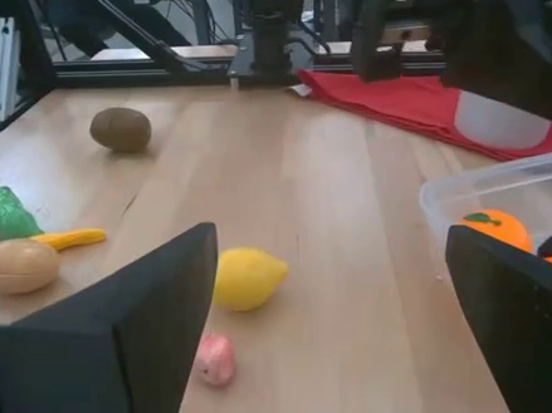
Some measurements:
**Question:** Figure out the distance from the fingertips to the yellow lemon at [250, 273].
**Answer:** About 0.175 m from the yellow lemon at [250, 273].

